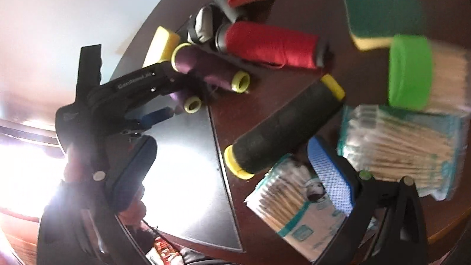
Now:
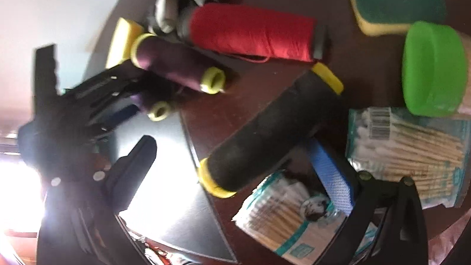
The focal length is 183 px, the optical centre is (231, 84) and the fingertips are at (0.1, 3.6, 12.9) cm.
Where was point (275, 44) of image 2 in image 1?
[288, 55]
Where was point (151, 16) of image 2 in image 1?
[192, 28]
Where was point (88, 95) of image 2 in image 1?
[127, 87]
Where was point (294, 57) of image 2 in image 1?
[302, 65]
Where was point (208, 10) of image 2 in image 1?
[239, 26]
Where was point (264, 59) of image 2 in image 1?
[280, 66]
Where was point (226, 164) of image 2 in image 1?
[251, 150]
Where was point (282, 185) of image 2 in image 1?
[289, 167]
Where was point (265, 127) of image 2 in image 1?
[284, 122]
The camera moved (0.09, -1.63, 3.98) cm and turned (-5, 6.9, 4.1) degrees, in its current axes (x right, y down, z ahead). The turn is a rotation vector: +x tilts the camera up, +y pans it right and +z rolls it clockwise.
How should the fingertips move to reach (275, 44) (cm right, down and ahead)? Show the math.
Match in image 1: (288, 55)
Lens distortion: too large to triangulate
Depth ≈ 11.1 cm
Right of the camera ≈ 2.8 cm
Down from the camera ≈ -2.5 cm
Offset = (right, down, depth) − fingertips = (2.8, -2.5, 11.1) − (0.1, 3.6, 12.9) = (2.7, -6.1, -1.8) cm
Would the fingertips close on that exact spot? no
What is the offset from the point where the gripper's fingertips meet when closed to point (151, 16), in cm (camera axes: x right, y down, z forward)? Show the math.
Match in image 1: (192, 28)
Lens distortion: too large to triangulate
Depth ≈ 18.3 cm
Right of the camera ≈ -9.0 cm
Down from the camera ≈ -7.7 cm
Offset = (right, down, depth) − fingertips = (-9.0, -7.7, 18.3) − (0.1, 3.6, 12.9) = (-9.1, -11.3, 5.4) cm
Would the fingertips close on that exact spot? no
